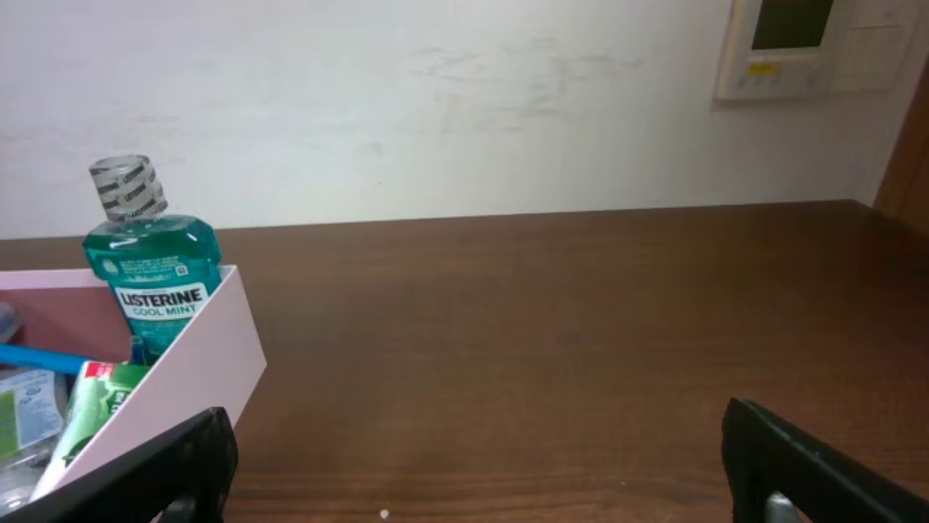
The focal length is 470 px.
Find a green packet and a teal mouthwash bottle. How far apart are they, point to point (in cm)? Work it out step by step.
Green packet: at (108, 379), depth ≈ 27.5 cm
Teal mouthwash bottle: at (150, 249), depth ≈ 28.5 cm
Offset in the image plane ≈ 7.9 cm
Depth offset = 28.5 - 27.5 = 1.0 cm
Distance = √(offset in the image plane² + depth offset²) = √(7.9² + 1.0²) = 8.0 cm
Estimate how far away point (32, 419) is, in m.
0.277
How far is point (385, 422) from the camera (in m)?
0.326
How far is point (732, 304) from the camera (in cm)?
43.8
